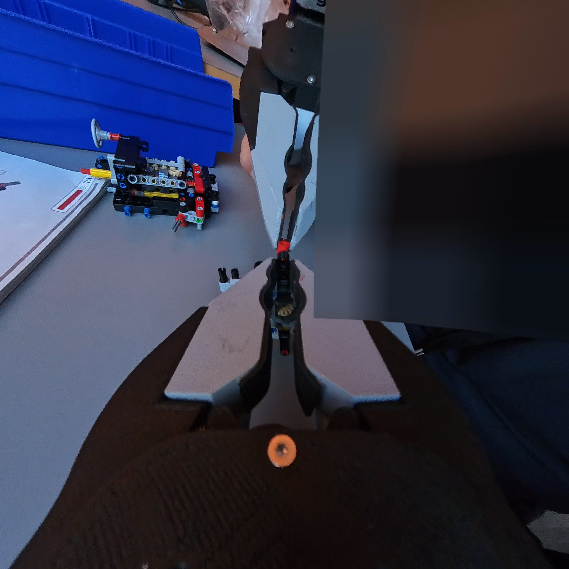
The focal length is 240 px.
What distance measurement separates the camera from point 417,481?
0.150 ft

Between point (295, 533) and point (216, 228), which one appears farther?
point (216, 228)

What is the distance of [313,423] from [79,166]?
32.8 centimetres

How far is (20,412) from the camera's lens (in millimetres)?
123

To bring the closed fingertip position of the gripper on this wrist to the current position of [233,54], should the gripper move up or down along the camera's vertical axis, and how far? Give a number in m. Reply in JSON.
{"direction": "up", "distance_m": 0.422}

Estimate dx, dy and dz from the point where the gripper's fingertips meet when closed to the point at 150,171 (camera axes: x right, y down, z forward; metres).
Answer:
(-0.133, -0.098, 0.087)

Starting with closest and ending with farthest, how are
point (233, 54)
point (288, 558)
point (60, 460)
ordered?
point (288, 558) < point (60, 460) < point (233, 54)

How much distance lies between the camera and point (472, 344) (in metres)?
0.26

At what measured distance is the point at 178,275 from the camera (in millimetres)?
206

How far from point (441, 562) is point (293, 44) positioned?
23.8cm

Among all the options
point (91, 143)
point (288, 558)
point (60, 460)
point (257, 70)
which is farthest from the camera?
point (91, 143)

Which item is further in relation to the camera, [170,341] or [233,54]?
[233,54]

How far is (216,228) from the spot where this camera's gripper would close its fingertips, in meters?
0.14

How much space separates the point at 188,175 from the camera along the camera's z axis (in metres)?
0.26

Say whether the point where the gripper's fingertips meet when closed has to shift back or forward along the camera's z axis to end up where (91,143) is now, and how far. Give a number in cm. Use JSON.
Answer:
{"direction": "forward", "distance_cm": 10.9}

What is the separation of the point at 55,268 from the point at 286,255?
17.1cm

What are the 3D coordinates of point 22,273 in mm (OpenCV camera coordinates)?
(-177, -7, 161)

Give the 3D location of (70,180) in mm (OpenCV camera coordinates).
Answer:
(-201, -98, 224)

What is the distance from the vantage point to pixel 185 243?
0.23m

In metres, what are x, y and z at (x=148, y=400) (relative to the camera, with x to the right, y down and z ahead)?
(-0.036, 0.031, 0.063)

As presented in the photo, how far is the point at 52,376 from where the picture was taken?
5.37 inches

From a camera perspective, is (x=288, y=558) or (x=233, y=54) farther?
(x=233, y=54)

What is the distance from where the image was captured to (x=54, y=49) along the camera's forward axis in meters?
0.20

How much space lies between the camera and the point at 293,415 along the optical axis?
0.17m

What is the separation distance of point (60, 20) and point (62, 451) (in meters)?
0.49

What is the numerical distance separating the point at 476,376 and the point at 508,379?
2.8cm

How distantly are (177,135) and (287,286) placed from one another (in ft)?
0.85
